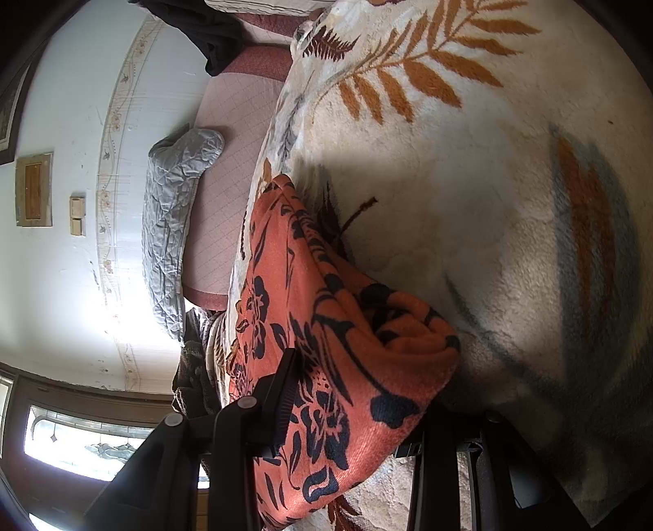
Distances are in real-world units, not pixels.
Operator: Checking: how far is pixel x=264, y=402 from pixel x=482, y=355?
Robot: Best guess: 7.3 centimetres.
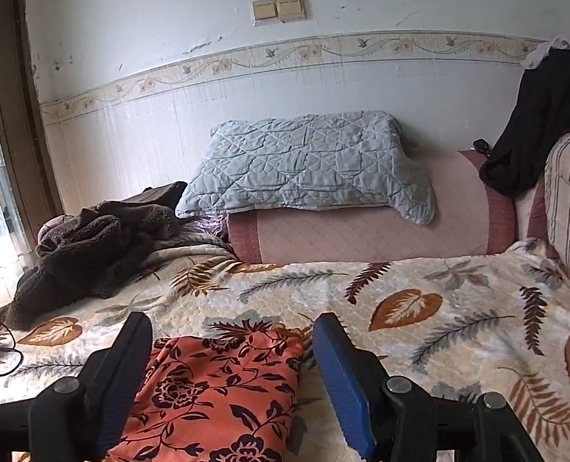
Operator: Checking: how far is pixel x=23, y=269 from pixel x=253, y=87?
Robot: Best guess: 114.2 centimetres.
